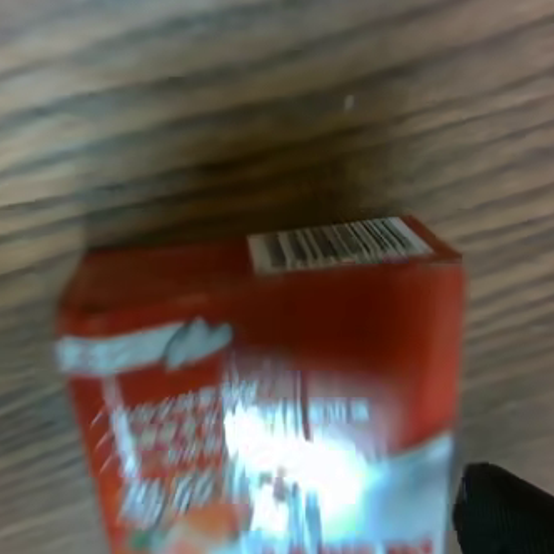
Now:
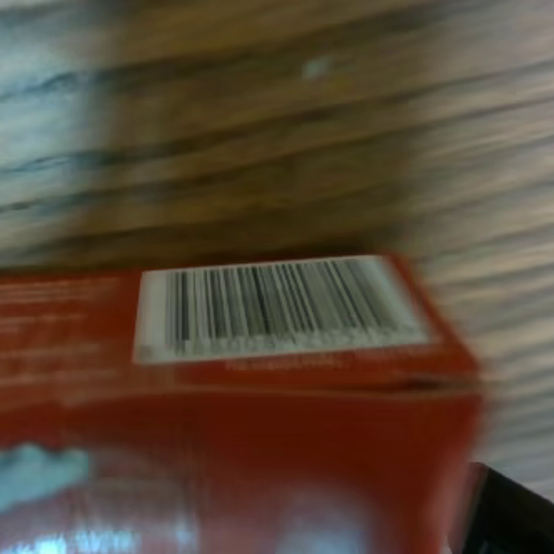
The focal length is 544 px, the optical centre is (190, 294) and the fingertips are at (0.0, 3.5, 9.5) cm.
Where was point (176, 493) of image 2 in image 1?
[285, 355]
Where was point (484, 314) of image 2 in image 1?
[479, 261]
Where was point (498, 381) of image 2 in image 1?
[495, 313]
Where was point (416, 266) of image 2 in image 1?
[426, 226]
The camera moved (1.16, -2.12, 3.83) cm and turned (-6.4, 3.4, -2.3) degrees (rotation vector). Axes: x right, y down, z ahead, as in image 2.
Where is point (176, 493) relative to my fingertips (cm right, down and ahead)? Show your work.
Match in image 1: (285, 355)
Lens distortion: small
With the camera's turn undone = (285, 355) rotated by (6.4, -3.4, 2.3) degrees = (250, 297)
Shift in y = 297 - 493 = -196 px
Pixels from centre = 297 - 294 = 3 px
Depth = (focal length * move down - pixels from centre * move ahead) / shift = (544 * (-2.12) - 3 * 3.83) / (-196) = (-1153.28 - 11.49) / (-196) = -1164.77 / (-196) = 5.9 cm
Right of the camera = (x - centre x) * depth / focal length = (176 - 190) * 5.9 / 544 = -0.2 cm
Down from the camera = (y - centre y) * depth / focal length = (493 - 294) * 5.9 / 544 = 2.2 cm
Offset = (right, down, depth) - fingertips = (-0.2, 2.2, 5.9) - (0.0, 3.5, 9.5) = (-0.2, -1.3, -3.6) cm
Between the fingers? no
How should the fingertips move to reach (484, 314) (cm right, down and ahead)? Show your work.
Match in image 1: (479, 261)
Lens distortion: small
With the camera's turn undone = (479, 261) rotated by (6.4, -3.4, 2.3) degrees = (444, 212)
Shift in y = 212 - 314 = -102 px
Pixels from centre = 212 - 294 = -82 px
Depth = (focal length * move down - pixels from centre * move ahead) / shift = (544 * (-2.12) - (-82) * 3.83) / (-102) = (-1153.28 - (-314.06)) / (-102) = -839.22 / (-102) = 8.2 cm
Right of the camera = (x - centre x) * depth / focal length = (484 - 190) * 8.2 / 544 = 4.4 cm
Down from the camera = (y - centre y) * depth / focal length = (314 - 294) * 8.2 / 544 = 0.3 cm
Offset = (right, down, depth) - fingertips = (4.4, 0.3, 8.2) - (0.0, 3.5, 9.5) = (4.4, -3.2, -1.3) cm
Between the fingers? no
